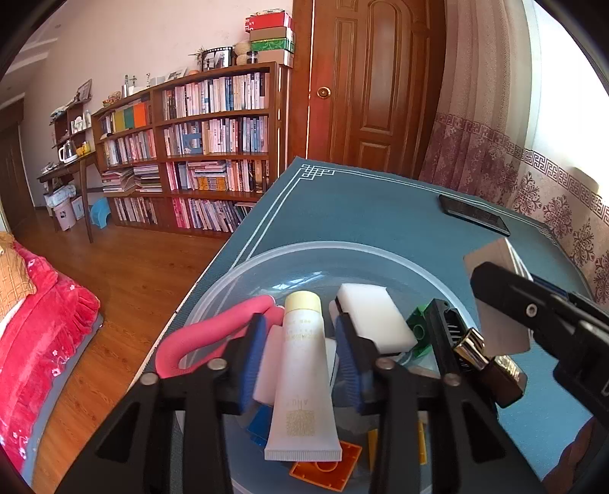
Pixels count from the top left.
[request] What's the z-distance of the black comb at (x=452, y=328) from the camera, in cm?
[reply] 13.2 centimeters
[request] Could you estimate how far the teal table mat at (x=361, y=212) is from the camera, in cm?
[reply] 34.0 centimeters
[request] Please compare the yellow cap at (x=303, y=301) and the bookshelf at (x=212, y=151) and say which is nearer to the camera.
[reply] the yellow cap
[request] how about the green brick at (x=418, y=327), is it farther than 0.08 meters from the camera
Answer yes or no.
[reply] yes
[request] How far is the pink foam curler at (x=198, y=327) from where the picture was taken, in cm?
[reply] 12.6 centimeters
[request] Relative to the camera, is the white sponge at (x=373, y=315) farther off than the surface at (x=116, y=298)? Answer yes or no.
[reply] no
